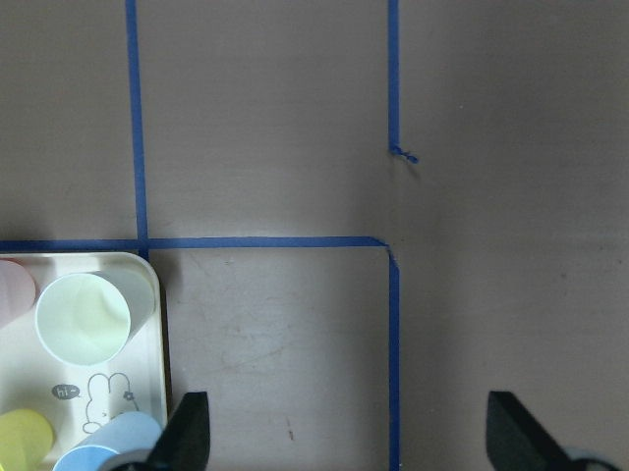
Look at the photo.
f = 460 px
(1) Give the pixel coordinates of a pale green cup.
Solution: x=84, y=316
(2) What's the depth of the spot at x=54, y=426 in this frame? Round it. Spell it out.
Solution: forty-six centimetres
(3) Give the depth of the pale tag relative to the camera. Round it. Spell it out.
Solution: not in the image
